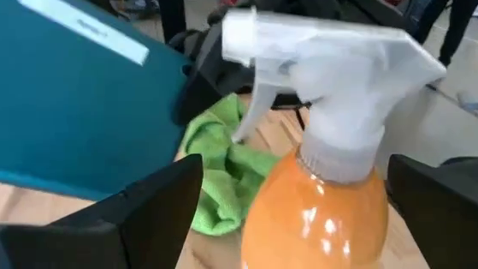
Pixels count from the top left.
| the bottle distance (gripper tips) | 4 cm. |
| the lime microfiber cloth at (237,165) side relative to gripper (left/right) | Left. |
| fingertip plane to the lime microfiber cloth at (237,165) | 21 cm. |
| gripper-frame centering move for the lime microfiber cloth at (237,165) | 5 cm left, then 12 cm down. |
